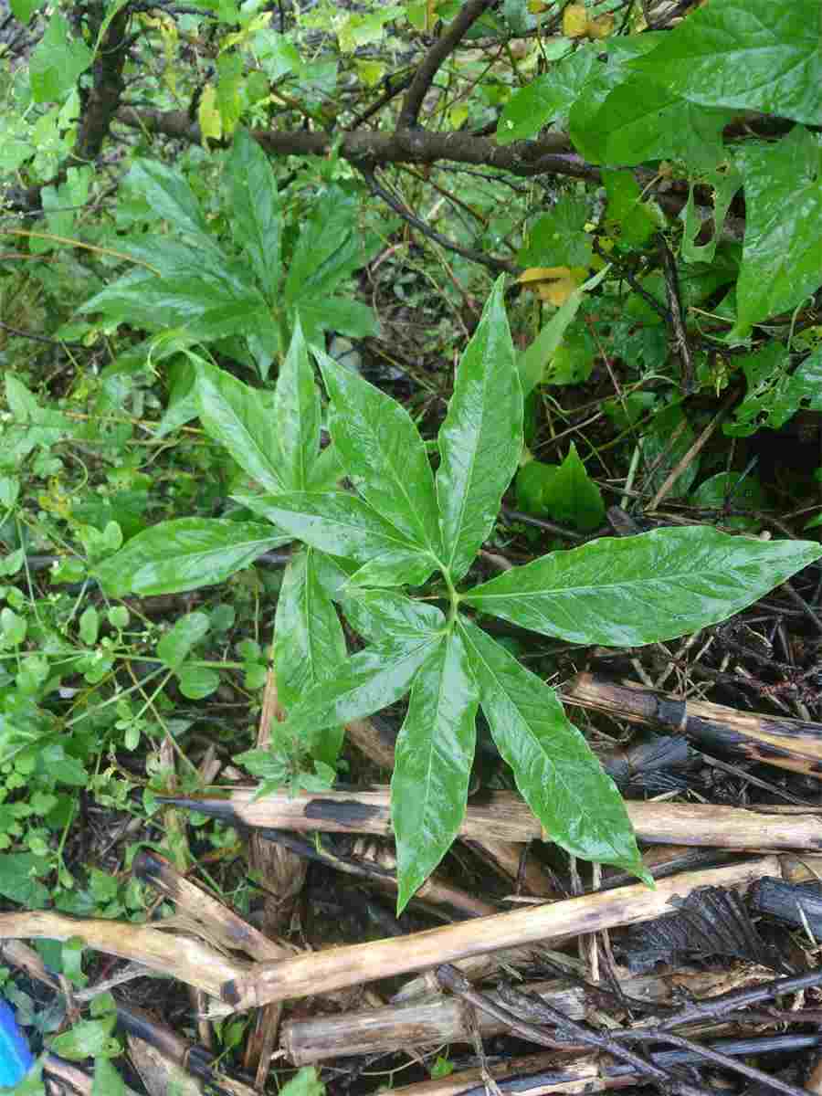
In this image, the depth of the spot at pixel (296, 617) is roughly 573 mm.
Relative to the camera, the lance-shaped green leaf seen at (480, 437) sits at a depth of 489 mm.
The nearer to the camera, of the spot at pixel (405, 616) and the spot at pixel (110, 850), is the spot at pixel (405, 616).
